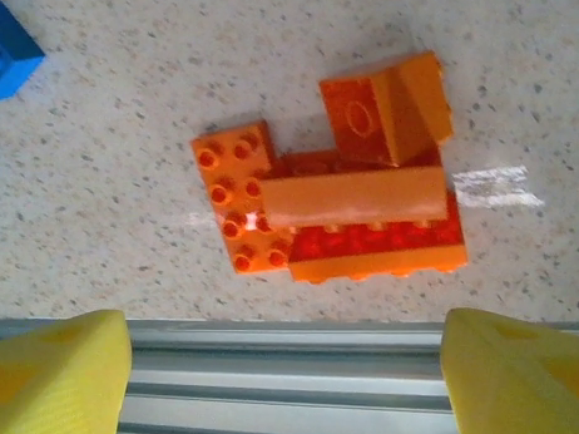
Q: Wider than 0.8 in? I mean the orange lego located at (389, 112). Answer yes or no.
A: yes
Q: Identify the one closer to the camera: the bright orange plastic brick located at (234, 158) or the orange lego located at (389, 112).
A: the orange lego
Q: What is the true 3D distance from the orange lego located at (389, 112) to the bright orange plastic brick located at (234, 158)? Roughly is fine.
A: 3 in
